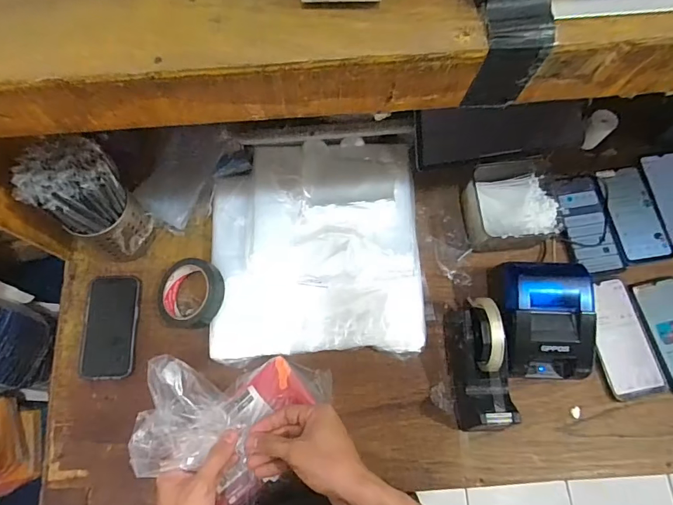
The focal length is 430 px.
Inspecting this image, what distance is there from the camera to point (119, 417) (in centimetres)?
59.4

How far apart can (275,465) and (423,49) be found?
0.445m

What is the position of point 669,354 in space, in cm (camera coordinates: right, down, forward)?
(48.1, 14.8, 64.7)

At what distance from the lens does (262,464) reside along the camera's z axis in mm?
480

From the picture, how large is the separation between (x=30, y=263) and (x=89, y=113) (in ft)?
4.015

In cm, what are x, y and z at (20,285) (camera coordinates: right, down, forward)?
(-97.7, 10.1, 127.7)

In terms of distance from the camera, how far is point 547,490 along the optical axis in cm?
134.1

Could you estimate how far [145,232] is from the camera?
0.567m

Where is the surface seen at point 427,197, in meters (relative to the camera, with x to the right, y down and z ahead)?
(0.155, -0.094, 0.743)

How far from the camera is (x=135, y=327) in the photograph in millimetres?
631

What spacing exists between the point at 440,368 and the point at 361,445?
0.159 m

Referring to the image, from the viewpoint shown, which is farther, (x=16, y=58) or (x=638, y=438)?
(x=638, y=438)

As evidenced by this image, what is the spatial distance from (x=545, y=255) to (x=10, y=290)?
4.678ft

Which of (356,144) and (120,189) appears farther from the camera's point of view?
(356,144)

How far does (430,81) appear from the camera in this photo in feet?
1.109

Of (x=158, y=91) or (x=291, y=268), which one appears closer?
(x=158, y=91)

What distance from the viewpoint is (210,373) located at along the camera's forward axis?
2.039ft

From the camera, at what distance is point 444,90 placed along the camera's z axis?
1.142ft

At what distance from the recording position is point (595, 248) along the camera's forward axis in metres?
0.698

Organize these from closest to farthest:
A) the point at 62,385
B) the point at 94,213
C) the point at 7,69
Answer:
1. the point at 7,69
2. the point at 94,213
3. the point at 62,385

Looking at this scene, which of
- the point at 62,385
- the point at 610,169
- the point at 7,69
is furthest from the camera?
the point at 610,169

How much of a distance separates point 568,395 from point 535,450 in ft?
0.310

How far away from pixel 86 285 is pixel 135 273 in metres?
0.076
